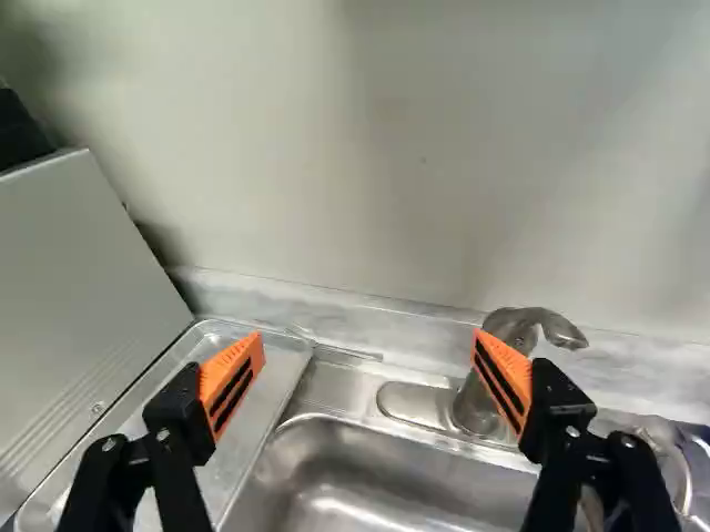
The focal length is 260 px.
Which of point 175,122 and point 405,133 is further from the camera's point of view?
point 175,122

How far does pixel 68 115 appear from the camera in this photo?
0.344 m

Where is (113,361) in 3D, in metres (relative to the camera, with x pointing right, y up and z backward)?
(-0.339, -0.114, -0.351)

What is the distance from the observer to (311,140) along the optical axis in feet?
0.957

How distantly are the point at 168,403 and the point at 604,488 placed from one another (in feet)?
0.586

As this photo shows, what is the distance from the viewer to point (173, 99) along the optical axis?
0.981ft

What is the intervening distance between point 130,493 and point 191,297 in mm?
457

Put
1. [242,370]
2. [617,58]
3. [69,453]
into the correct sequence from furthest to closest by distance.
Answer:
1. [69,453]
2. [617,58]
3. [242,370]

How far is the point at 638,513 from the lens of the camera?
0.249 ft

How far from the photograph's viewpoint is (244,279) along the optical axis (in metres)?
0.457

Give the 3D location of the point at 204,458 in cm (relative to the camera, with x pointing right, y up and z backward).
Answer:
(-7.3, -8.2, -11.9)

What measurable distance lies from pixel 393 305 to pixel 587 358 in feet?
0.874

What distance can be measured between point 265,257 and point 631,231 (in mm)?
460

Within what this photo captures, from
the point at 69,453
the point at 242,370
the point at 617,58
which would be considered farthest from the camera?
the point at 69,453

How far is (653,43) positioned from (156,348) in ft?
2.142

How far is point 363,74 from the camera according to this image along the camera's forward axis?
0.797 feet

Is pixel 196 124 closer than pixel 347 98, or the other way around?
pixel 347 98

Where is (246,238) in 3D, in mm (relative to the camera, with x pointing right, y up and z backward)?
(-181, 60, -406)

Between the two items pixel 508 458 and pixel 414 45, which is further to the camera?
pixel 508 458

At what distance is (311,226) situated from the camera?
1.191ft

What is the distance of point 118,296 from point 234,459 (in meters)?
0.260

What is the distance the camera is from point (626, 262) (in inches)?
11.27

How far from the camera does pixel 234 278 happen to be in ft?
1.510
